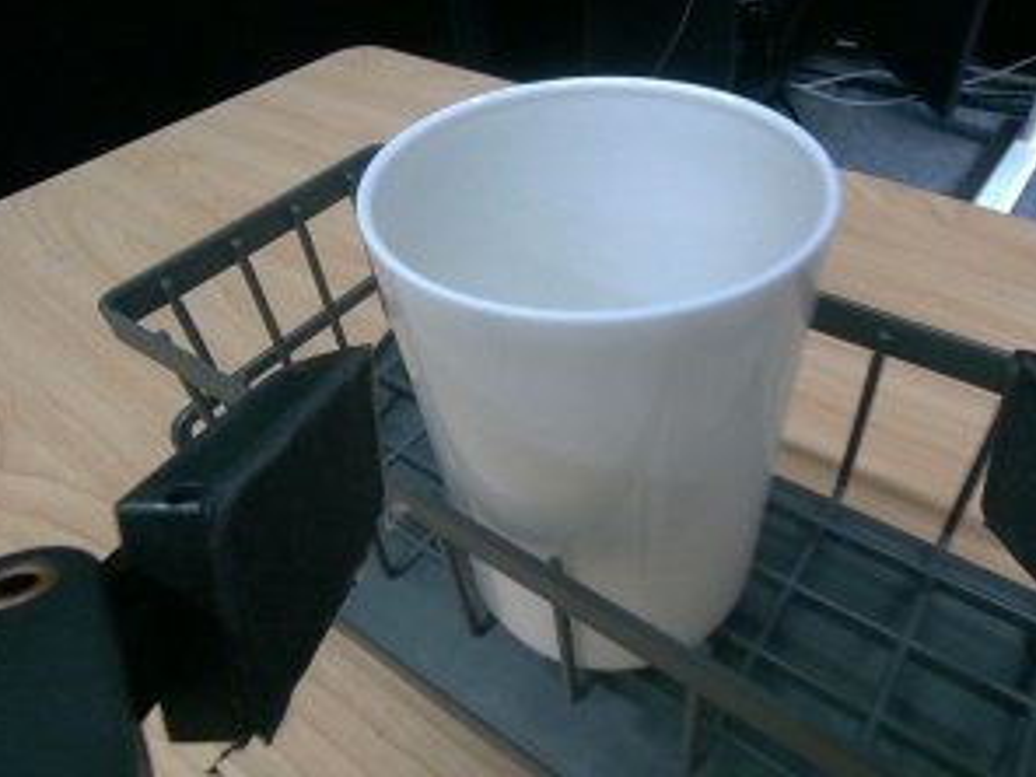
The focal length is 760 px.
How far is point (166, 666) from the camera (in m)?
0.064
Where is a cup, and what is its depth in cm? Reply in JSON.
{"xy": [603, 341], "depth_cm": 9.4}
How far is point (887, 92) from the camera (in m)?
1.838
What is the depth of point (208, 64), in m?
1.051
